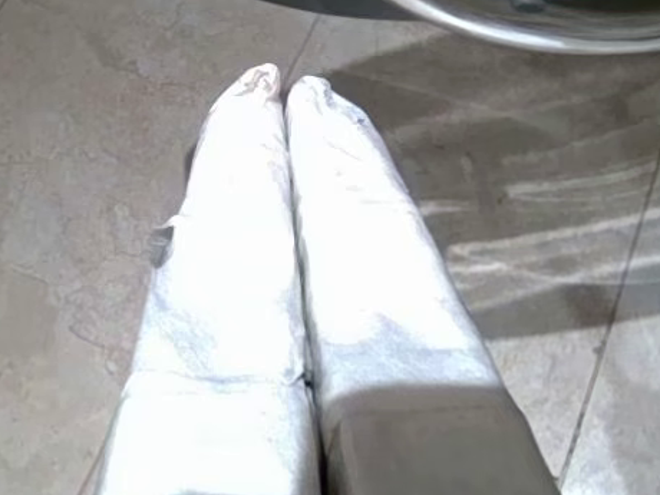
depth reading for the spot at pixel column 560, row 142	84 centimetres
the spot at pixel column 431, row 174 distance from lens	84 centimetres
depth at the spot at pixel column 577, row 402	77 centimetres
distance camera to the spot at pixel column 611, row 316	79 centimetres
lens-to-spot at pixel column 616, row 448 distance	75 centimetres
